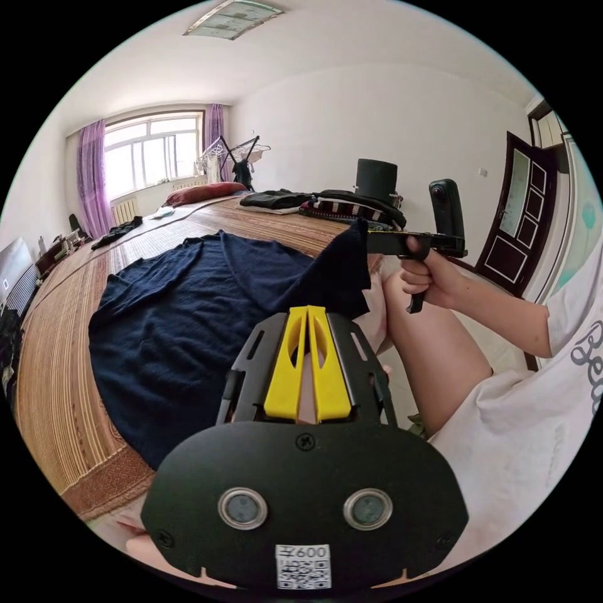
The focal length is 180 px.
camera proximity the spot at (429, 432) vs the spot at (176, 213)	spot at (429, 432)
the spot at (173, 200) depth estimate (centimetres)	150.4
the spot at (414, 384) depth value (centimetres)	43.2
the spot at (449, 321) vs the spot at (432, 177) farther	spot at (432, 177)
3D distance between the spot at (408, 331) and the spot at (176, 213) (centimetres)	185.3
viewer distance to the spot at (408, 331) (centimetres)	46.9
